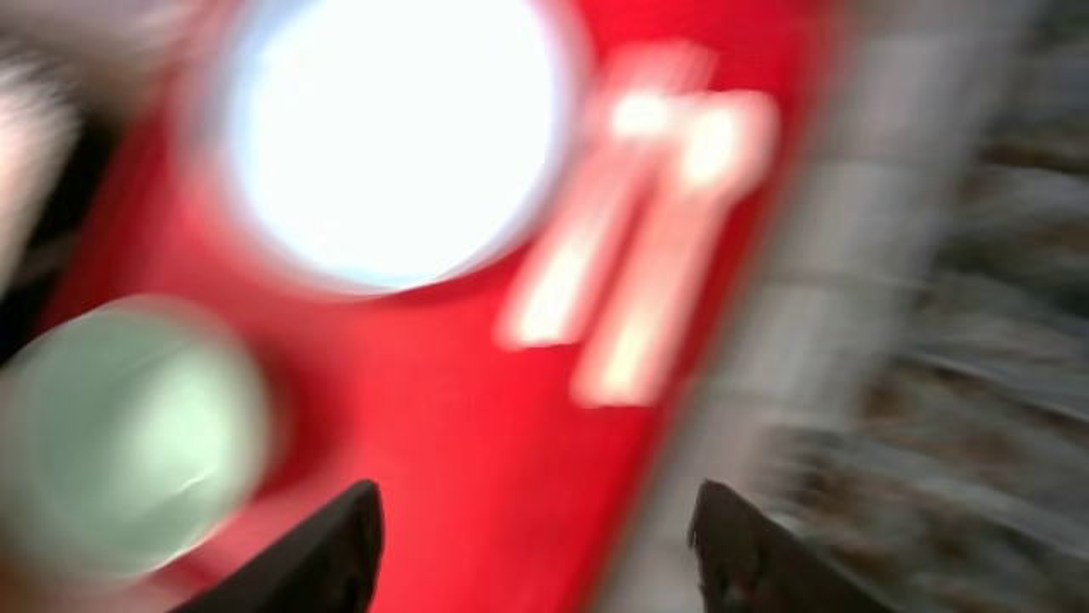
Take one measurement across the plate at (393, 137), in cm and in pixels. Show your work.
Real size ≈ 19.1 cm
Edge pixels: (213, 148), (569, 148)
Size in pixels = 569 - 213 = 356 px
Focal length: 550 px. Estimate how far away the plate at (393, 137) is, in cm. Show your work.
Distance from the camera = focal length * real size / size in pixels = 550 * 19.1 / 356 = 29.5 cm
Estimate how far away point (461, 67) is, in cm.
28.8
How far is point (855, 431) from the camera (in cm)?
25.6
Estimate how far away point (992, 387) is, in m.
0.25
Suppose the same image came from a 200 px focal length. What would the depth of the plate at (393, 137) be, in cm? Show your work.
Distance from the camera = focal length * real size / size in pixels = 200 * 19.1 / 356 = 10.7 cm
